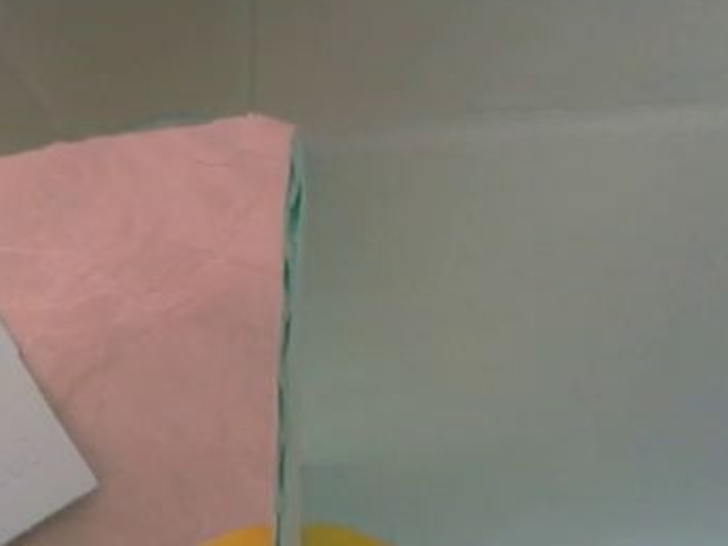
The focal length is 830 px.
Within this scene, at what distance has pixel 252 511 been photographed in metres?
0.190

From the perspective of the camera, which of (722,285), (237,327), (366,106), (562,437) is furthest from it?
(237,327)

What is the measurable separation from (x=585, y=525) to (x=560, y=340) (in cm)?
6.4

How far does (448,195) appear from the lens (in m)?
0.077

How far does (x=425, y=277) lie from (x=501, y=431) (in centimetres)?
3.9

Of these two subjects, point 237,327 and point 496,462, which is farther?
point 237,327

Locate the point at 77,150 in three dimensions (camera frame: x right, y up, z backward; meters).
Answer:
(-0.085, 0.036, -0.239)

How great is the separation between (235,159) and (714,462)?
0.156m

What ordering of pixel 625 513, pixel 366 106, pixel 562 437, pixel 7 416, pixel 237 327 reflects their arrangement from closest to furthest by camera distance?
pixel 366 106, pixel 562 437, pixel 625 513, pixel 7 416, pixel 237 327

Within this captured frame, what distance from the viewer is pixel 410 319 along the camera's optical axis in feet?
0.302

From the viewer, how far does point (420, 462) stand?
120mm

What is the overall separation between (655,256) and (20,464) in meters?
0.151

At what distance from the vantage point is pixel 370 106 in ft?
0.221

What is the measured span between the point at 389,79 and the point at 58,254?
17.7 cm

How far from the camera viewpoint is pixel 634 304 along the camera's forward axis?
0.098m

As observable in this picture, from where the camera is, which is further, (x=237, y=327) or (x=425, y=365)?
(x=237, y=327)

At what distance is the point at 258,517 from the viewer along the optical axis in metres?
0.189

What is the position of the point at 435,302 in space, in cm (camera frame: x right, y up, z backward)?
(0.8, -0.3, -9.0)

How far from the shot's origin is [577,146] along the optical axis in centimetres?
7.6

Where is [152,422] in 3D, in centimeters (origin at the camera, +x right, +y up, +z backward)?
(-5.1, -3.6, -19.8)

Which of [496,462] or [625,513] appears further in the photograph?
[625,513]

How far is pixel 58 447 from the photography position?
0.188 metres

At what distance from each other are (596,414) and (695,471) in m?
0.034
